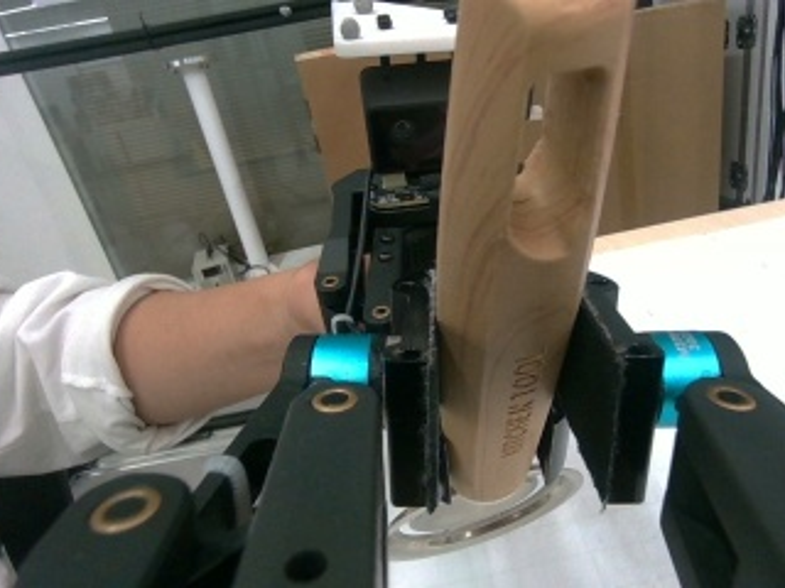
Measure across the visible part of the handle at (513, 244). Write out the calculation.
Actual span ≈ 2.2 cm
Edge pixels: (439, 234), (587, 255)
Apparent span = √((587 - 439)² + (255 - 234)²) = 149 px
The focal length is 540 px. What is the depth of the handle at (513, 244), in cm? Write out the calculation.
Distance = focal length · actual span / apparent span = 540 · 2.2 / 149 = 8.0 cm
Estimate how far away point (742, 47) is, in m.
1.859
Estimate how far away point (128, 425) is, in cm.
35.2
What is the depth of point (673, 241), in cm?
56.1
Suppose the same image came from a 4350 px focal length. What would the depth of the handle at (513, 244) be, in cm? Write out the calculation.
Distance = focal length · actual span / apparent span = 4350 · 2.2 / 149 = 64.2 cm
